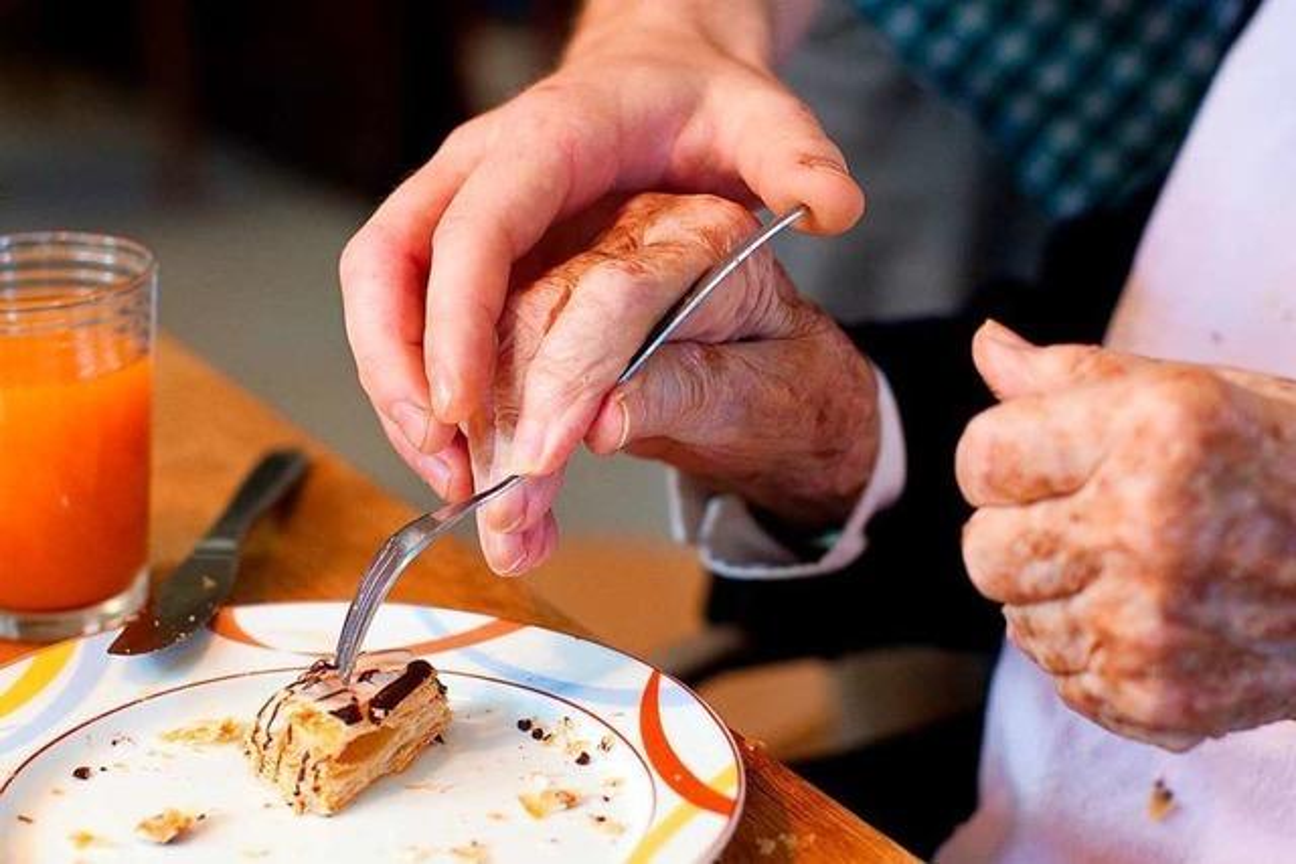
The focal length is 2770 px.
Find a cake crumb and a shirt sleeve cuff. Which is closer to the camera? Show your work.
Cake crumb: pixel (207, 733), depth ≈ 77.8 cm
Shirt sleeve cuff: pixel (764, 551), depth ≈ 96.2 cm
Comparison: 77.8 < 96.2
Closer: cake crumb
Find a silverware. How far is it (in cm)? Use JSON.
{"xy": [452, 514], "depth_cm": 79.4}
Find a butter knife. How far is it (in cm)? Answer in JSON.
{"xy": [211, 561], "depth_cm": 89.6}
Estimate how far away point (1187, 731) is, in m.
0.704
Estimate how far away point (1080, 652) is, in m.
0.708
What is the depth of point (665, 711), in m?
0.774
